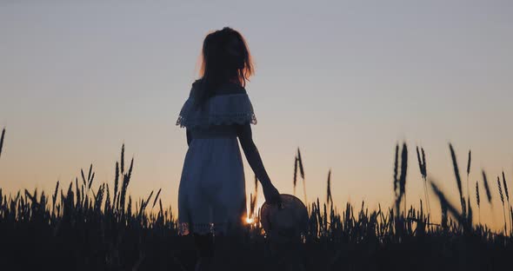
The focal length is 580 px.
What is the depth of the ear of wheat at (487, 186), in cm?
200.7
